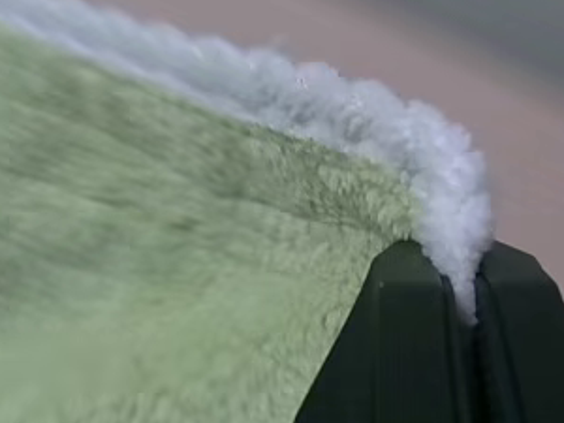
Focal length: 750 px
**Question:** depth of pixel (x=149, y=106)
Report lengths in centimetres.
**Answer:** Pixel (x=149, y=106) sits about 10.7 centimetres away.

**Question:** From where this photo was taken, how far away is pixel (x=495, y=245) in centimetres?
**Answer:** Somewhere near 8.7 centimetres.

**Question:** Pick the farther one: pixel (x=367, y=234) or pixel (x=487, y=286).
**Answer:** The farther one is pixel (x=367, y=234).

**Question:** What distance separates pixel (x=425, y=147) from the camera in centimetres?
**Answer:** About 9.0 centimetres from the camera.

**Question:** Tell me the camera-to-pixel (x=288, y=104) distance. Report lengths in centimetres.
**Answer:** Roughly 10.0 centimetres from the viewpoint.

